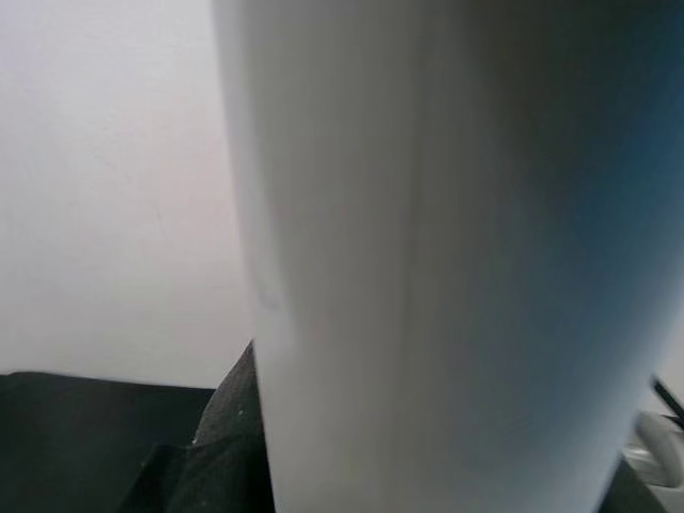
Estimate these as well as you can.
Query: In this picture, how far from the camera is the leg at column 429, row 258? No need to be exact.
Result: 3 inches
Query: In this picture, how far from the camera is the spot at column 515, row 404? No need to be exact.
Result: 3 inches
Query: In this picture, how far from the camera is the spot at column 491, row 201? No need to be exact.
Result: 3 inches
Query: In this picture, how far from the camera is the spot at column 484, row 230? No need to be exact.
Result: 3 inches
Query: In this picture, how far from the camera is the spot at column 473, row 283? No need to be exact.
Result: 3 inches
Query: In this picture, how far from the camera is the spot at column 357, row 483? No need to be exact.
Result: 3 inches
